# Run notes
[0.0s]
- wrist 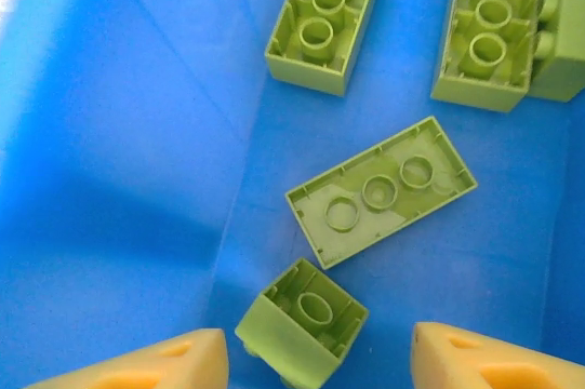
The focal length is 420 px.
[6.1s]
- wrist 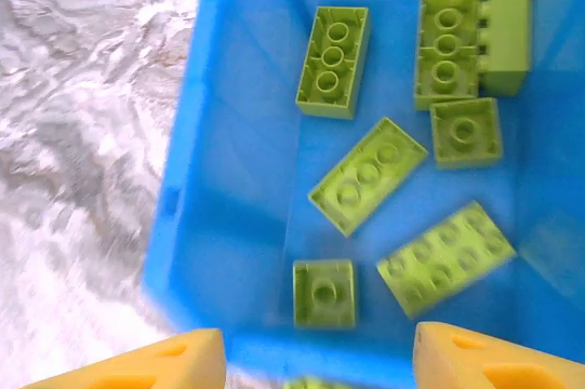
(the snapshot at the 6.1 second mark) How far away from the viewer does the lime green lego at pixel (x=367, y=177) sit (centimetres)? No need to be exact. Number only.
24
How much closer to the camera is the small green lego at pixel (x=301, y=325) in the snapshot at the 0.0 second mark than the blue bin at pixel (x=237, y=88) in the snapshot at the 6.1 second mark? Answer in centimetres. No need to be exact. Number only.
5
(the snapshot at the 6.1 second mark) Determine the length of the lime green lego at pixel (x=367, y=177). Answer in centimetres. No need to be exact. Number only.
6
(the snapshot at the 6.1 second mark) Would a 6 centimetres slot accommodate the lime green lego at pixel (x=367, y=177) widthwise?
Yep
